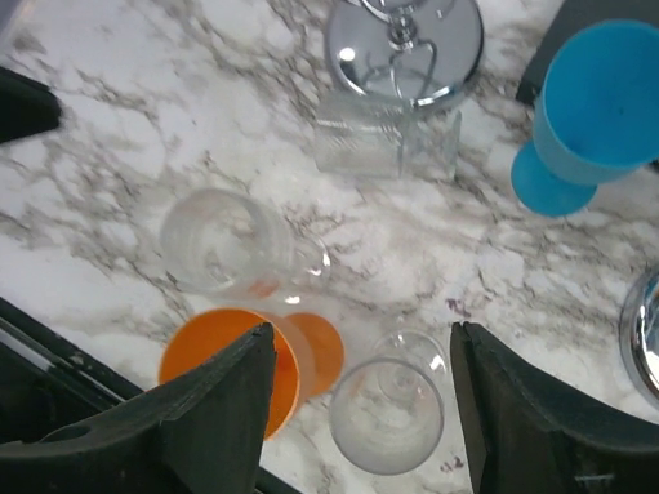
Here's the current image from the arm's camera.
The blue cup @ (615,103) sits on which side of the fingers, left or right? right
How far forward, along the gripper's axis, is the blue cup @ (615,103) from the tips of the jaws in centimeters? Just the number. 22.5
